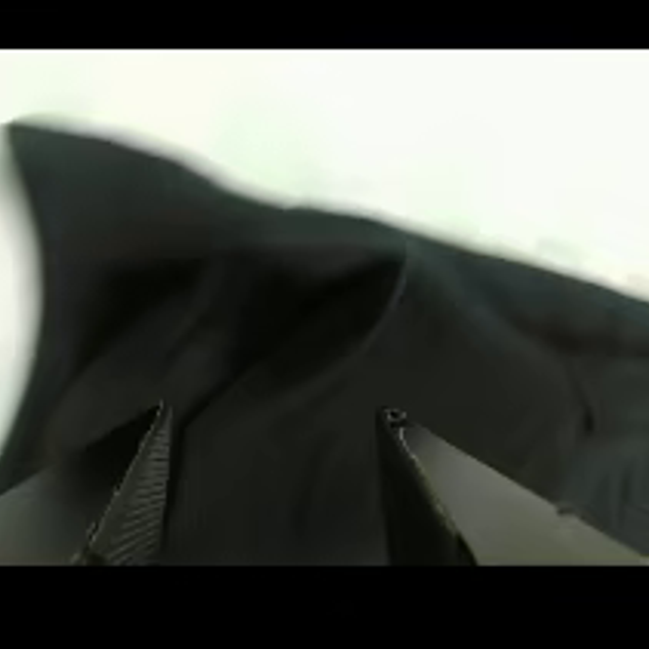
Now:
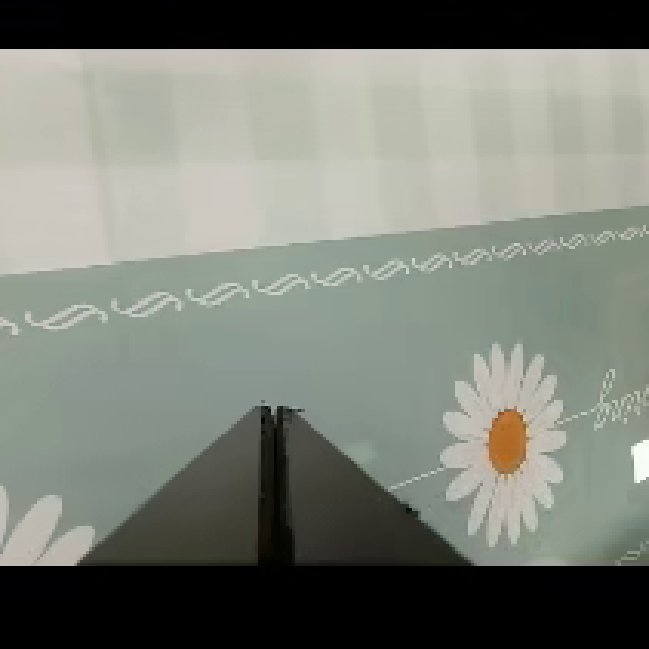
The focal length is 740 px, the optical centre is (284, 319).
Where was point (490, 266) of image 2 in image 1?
out of view
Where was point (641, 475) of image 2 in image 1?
out of view
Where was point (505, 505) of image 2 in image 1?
out of view
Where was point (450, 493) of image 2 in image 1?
out of view
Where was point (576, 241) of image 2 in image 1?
out of view
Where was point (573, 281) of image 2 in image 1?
out of view
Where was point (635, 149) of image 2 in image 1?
out of view
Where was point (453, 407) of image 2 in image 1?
out of view
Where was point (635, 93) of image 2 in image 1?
out of view
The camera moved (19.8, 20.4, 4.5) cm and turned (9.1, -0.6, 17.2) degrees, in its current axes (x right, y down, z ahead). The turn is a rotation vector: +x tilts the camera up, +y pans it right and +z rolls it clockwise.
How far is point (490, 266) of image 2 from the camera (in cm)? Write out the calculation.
Same point in image 1: out of view, so can't triangulate
Estimated depth ≈ 44.1 cm
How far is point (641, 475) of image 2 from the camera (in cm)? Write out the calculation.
Same point in image 1: out of view, so can't triangulate
Estimated depth ≈ 55.7 cm
